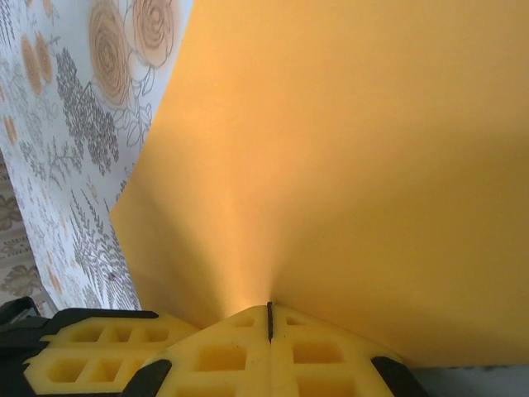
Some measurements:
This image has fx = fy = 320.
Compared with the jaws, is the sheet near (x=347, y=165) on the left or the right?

Right.

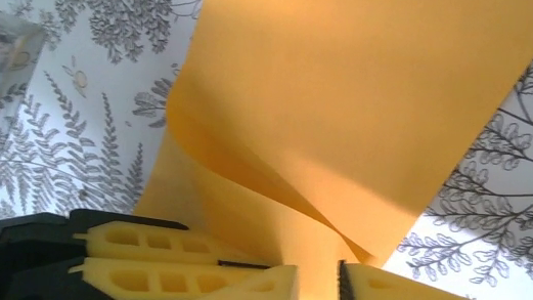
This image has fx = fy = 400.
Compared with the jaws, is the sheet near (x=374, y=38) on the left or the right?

Right.

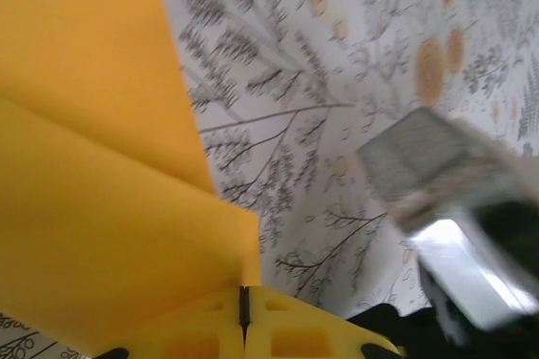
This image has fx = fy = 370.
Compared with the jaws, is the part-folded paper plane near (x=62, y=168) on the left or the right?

Left.

